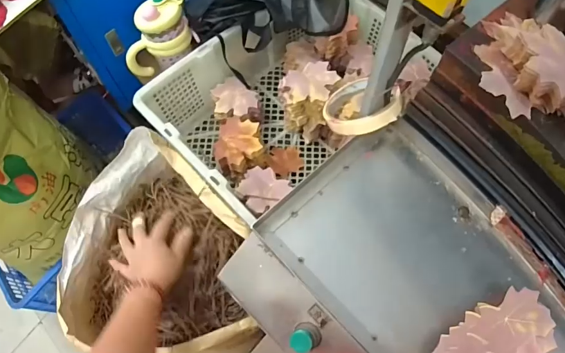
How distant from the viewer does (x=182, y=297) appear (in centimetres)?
51.7

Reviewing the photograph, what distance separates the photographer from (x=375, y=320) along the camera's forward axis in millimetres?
345

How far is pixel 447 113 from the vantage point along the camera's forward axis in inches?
14.67

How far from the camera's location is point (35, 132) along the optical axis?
2.301 ft

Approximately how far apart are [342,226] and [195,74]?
468mm

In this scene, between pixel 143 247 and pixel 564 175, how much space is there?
0.507 metres

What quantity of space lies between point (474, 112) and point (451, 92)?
0.098ft

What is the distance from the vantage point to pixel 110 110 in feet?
3.380

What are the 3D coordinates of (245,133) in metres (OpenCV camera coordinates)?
(-0.067, -0.079, 0.716)

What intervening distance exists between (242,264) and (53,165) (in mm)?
558

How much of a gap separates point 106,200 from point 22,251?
409 millimetres

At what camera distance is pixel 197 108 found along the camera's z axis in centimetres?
78.7

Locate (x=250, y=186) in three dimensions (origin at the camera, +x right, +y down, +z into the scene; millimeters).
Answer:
(-55, 17, 673)

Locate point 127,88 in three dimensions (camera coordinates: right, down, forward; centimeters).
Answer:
(-36.5, -22.0, 88.5)

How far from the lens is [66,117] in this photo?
1182 mm

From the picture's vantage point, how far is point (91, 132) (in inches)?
46.54

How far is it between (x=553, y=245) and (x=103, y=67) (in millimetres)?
910

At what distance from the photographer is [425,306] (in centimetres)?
35.0
